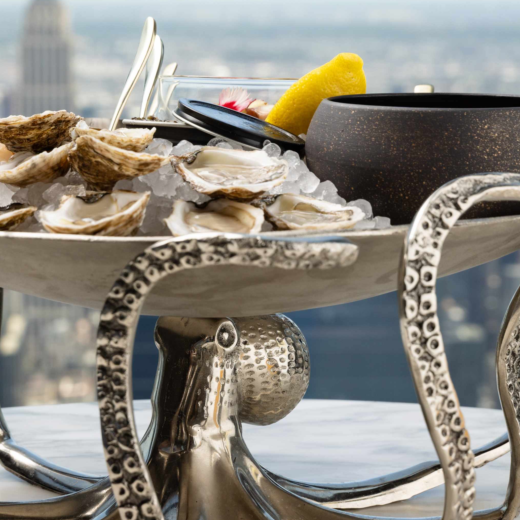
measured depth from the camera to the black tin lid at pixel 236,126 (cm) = 75.5
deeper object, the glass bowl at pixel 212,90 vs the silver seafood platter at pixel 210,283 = glass bowl
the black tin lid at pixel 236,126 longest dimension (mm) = 72
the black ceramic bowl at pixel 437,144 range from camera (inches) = 27.3
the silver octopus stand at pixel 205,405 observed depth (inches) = 31.0
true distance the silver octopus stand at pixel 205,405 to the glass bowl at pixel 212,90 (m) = 0.207
